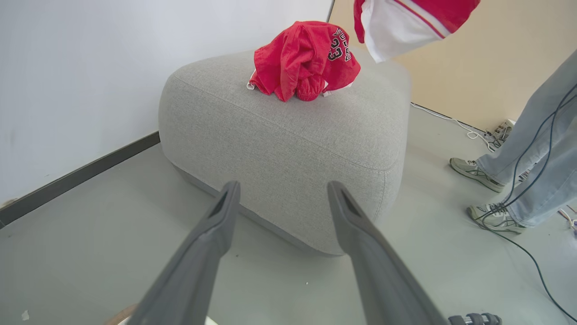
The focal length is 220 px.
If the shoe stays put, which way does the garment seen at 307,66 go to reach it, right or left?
right
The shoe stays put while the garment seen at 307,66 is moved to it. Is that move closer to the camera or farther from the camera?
farther
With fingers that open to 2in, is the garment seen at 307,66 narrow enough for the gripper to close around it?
no
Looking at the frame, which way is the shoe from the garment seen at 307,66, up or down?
down
